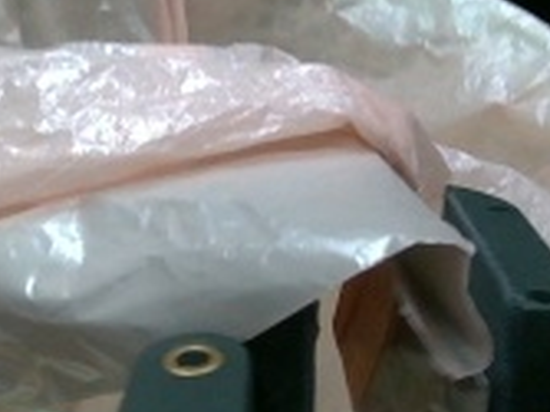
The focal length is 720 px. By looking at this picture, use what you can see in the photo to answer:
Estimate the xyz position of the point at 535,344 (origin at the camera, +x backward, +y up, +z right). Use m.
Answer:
(-0.075, -0.015, 0.028)

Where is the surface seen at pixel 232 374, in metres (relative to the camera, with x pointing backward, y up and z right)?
(-0.070, -0.016, -0.004)

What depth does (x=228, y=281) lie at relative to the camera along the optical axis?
0.09 metres

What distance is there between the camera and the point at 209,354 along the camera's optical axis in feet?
0.24

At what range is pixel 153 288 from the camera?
0.09 m

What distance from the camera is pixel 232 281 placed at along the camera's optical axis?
0.287 feet

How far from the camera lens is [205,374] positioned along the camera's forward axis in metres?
0.07

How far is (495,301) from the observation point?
0.08 m

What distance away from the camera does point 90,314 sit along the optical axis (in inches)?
3.54

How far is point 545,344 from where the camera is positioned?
2.93 inches

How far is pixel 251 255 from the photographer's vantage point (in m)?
0.09
